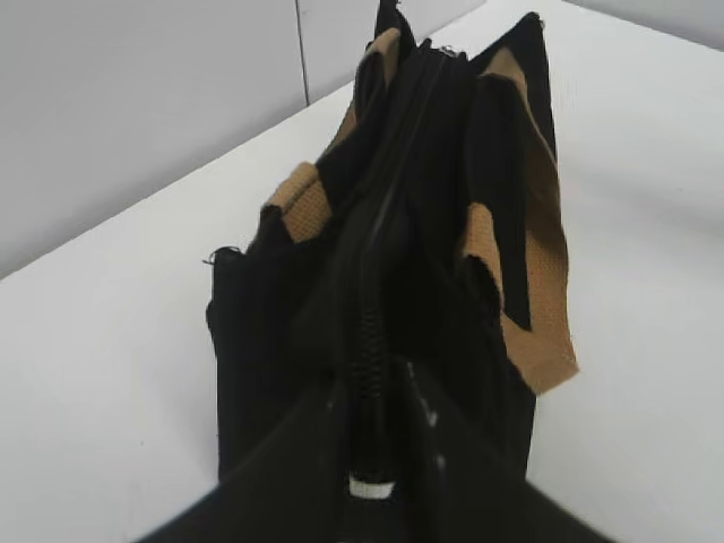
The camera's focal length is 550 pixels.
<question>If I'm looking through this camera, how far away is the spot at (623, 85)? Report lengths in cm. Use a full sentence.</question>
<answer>Seen from the camera, the spot at (623, 85) lies at a depth of 55.9 centimetres.</answer>
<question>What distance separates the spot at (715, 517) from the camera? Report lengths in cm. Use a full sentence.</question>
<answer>The distance between the lens and the spot at (715, 517) is 28.8 centimetres.</answer>
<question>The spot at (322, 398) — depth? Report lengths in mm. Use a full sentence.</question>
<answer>The spot at (322, 398) lies at roughly 97 millimetres from the camera.</answer>
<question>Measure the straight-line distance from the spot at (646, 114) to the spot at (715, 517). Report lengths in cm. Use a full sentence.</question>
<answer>The distance from the spot at (646, 114) to the spot at (715, 517) is 36.6 centimetres.</answer>
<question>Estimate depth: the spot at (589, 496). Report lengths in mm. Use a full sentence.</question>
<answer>The distance between the lens and the spot at (589, 496) is 295 millimetres.</answer>
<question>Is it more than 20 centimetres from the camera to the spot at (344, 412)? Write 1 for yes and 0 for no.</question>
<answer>0</answer>
